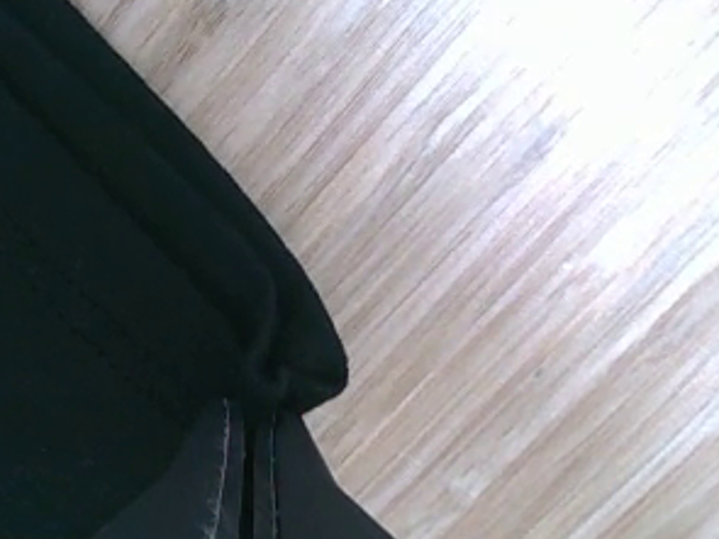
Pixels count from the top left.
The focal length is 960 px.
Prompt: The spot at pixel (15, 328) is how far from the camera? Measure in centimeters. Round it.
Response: It's 15cm away.

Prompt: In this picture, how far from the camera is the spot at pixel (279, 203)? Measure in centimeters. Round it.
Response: The depth is 15cm.

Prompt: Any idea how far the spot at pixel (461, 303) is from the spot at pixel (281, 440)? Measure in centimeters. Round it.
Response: The distance is about 5cm.

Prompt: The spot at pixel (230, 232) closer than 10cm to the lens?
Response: No.

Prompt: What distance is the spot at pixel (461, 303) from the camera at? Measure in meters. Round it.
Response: About 0.16m.

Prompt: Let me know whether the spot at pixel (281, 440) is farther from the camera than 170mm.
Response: No.

